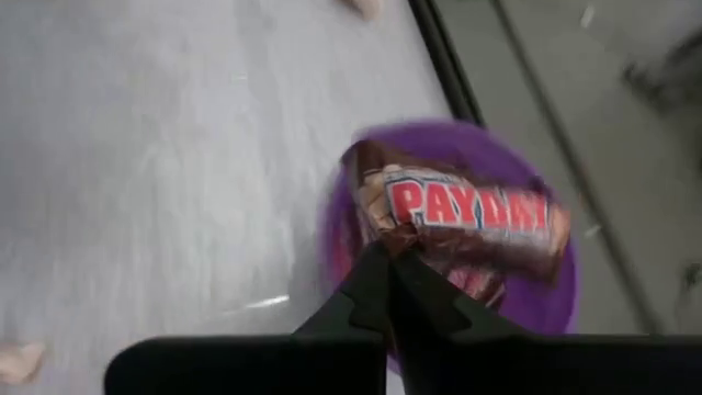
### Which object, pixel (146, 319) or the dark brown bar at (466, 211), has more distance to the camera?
pixel (146, 319)

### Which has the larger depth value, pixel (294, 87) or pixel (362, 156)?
pixel (294, 87)

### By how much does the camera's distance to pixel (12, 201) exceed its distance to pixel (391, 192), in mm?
approximately 128 mm

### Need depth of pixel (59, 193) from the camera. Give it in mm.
approximately 254 mm

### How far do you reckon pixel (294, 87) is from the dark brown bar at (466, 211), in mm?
approximately 256 mm

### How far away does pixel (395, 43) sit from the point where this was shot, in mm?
approximately 389 mm

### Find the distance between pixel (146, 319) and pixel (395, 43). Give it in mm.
approximately 347 mm

